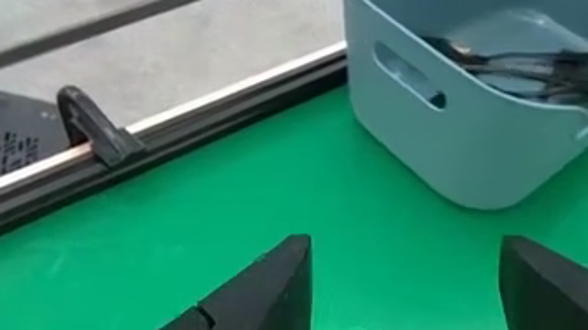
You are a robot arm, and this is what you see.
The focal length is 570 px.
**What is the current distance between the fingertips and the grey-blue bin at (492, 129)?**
215mm away.

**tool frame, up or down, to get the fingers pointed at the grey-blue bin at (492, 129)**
It's down in the gripper's frame.

